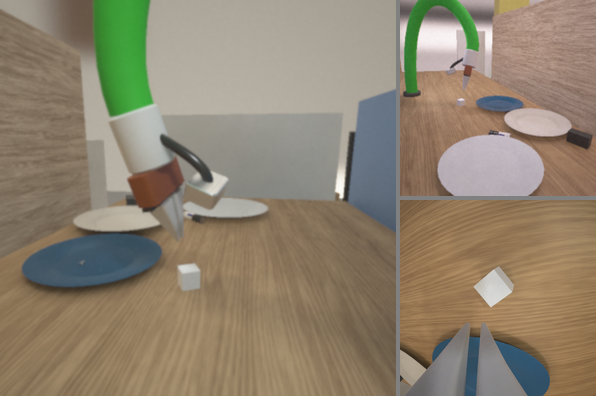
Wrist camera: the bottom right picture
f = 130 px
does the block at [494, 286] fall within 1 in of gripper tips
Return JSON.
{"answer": false}

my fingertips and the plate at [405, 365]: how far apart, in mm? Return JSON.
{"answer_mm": 388}

